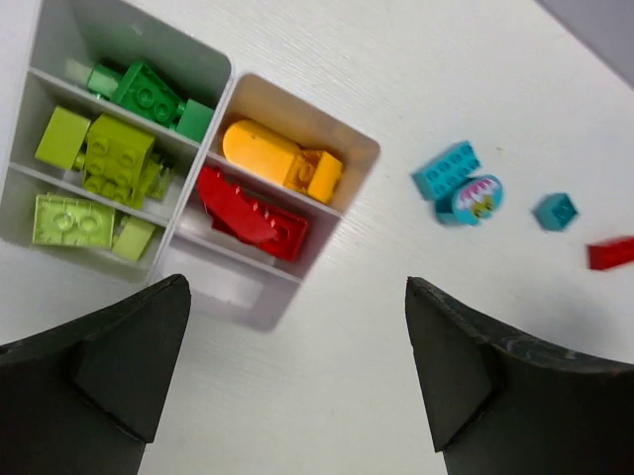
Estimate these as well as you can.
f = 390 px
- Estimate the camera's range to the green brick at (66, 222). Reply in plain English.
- The green brick at (66, 222) lies at roughly 26.7 centimetres from the camera.
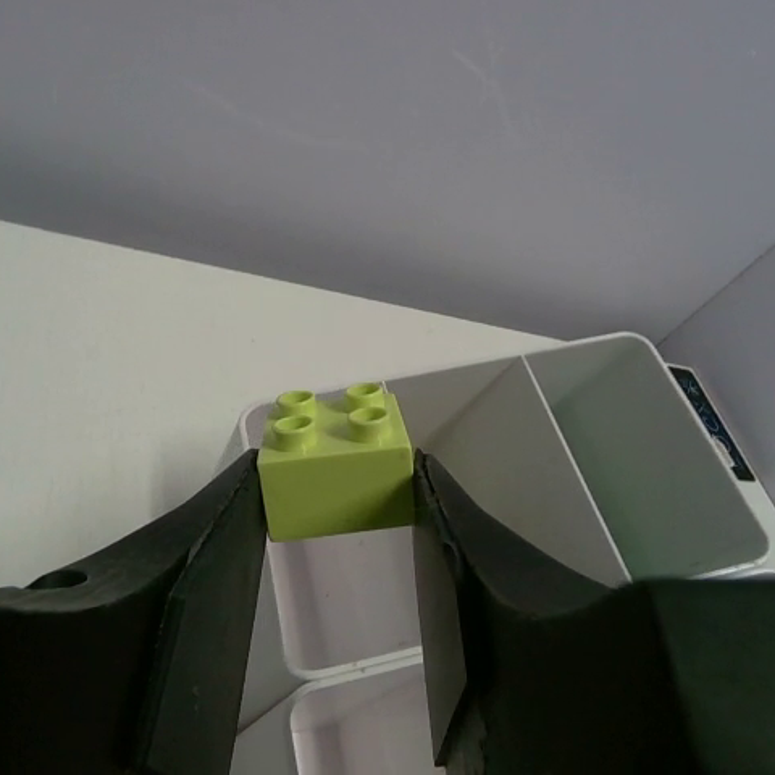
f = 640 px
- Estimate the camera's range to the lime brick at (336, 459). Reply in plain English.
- The lime brick at (336, 459) lies at roughly 12.7 centimetres from the camera.
